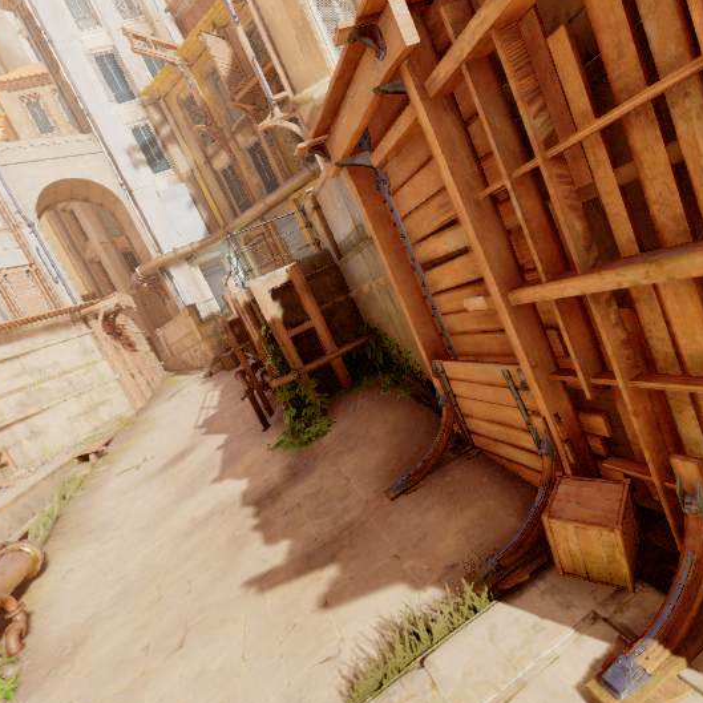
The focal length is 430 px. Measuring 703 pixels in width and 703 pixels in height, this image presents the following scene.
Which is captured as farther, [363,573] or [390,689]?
[363,573]

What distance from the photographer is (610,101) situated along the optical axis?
2638mm

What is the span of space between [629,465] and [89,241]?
35752 mm

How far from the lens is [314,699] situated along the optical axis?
11.7 feet

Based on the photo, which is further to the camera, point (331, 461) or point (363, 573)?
point (331, 461)

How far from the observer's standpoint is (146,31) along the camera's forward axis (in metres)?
23.5

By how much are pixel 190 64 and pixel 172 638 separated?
25.0 metres

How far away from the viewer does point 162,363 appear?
87.0 feet

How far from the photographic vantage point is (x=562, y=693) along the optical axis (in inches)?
114

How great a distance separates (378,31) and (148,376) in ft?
72.9

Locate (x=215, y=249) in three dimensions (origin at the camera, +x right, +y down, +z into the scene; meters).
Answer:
(-7.57, -5.70, 24.31)

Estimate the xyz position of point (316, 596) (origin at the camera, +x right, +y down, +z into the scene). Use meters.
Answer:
(-0.36, 2.63, 4.52)

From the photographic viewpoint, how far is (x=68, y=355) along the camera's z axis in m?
17.6

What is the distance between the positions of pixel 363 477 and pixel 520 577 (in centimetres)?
294

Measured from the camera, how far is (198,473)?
381 inches

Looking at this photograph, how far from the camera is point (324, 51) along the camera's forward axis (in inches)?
490

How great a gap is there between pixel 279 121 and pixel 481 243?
11264mm

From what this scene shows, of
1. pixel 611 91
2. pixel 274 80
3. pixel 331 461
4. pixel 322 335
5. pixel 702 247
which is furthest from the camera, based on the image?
pixel 274 80

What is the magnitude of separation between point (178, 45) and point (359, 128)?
22824 mm

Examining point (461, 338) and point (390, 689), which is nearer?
point (390, 689)

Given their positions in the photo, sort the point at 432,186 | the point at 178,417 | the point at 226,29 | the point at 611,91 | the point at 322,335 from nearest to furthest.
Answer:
1. the point at 611,91
2. the point at 432,186
3. the point at 322,335
4. the point at 178,417
5. the point at 226,29

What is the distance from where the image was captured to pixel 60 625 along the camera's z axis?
6.62 m

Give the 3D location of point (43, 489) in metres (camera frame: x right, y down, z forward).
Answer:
(-7.90, 3.57, 11.19)
